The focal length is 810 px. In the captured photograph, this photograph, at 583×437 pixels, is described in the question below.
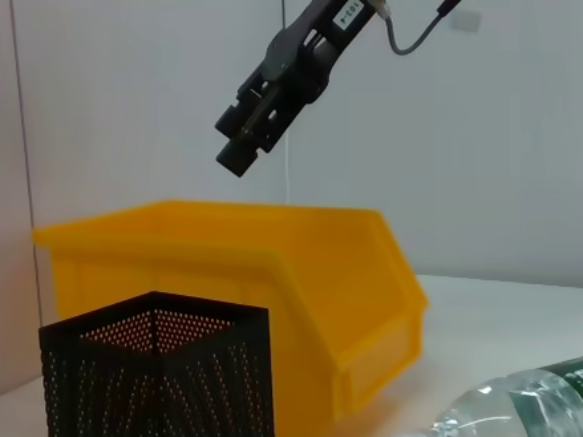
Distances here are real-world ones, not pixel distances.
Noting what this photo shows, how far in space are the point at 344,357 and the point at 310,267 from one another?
132mm

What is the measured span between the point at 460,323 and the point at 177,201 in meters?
0.262

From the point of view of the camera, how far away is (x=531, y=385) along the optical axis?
39.7cm

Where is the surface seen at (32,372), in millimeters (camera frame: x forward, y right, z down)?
(578, -188, 112)

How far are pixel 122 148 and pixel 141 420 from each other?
1.277 feet

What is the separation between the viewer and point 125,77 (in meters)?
0.660

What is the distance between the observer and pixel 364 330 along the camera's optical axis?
53.3 cm

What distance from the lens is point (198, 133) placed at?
75.7cm

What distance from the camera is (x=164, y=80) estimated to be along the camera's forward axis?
0.706 metres

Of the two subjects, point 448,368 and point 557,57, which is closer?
point 448,368

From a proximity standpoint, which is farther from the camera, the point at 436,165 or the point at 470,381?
the point at 436,165

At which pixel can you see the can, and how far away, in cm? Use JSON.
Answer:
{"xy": [351, 295], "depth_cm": 53.9}

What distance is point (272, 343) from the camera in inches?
17.04

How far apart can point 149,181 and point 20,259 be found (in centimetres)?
15.7

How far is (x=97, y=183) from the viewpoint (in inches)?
24.95

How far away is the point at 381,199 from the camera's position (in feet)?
2.873

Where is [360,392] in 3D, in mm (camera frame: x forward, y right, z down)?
(443, 38, 96)
